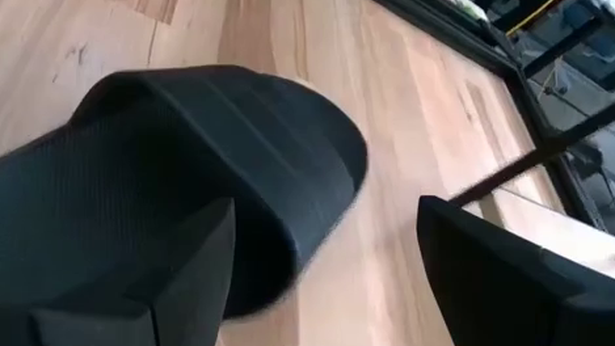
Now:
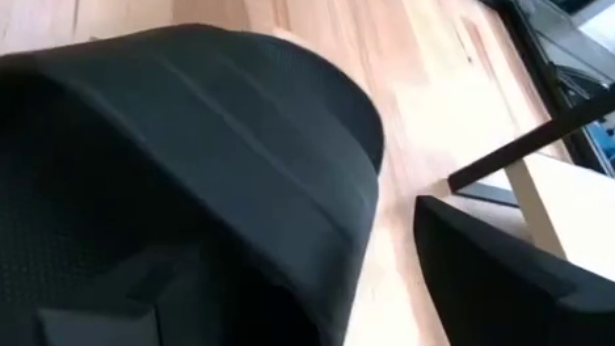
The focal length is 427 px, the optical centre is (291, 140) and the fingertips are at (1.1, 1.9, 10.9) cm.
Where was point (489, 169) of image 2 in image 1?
[469, 200]
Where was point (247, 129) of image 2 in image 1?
[258, 131]
